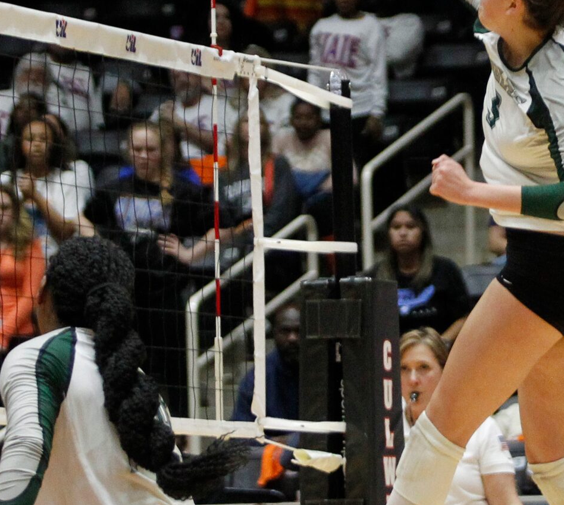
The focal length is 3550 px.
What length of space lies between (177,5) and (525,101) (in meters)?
16.4

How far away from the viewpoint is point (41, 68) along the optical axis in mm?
19578

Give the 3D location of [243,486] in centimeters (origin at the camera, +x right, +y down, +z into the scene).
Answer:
(-18, 106, 1611)

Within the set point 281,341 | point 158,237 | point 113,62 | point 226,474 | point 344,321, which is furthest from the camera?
point 113,62

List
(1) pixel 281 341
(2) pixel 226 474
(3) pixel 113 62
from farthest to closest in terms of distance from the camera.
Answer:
(3) pixel 113 62
(1) pixel 281 341
(2) pixel 226 474

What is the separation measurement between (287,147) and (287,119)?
50 cm

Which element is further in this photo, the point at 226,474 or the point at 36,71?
the point at 36,71

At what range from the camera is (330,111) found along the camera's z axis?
11192 millimetres

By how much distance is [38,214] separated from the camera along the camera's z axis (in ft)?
51.3

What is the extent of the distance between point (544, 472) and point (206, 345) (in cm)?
984

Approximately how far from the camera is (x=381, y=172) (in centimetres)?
2194

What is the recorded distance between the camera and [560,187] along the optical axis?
336 inches

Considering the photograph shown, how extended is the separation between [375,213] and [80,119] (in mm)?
2592

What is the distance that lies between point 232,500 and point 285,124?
19.1 feet

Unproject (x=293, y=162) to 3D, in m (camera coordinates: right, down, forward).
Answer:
(0.07, -0.52, 20.59)

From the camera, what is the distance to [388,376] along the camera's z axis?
1088 centimetres

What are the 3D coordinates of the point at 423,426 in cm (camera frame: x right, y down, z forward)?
(36, 45, 913)

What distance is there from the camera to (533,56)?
8.84 m

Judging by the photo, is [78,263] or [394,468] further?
[394,468]

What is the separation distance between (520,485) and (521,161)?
652 centimetres

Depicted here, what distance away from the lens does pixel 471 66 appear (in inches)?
896

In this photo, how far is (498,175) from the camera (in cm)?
909

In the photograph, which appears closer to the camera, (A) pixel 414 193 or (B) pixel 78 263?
(B) pixel 78 263
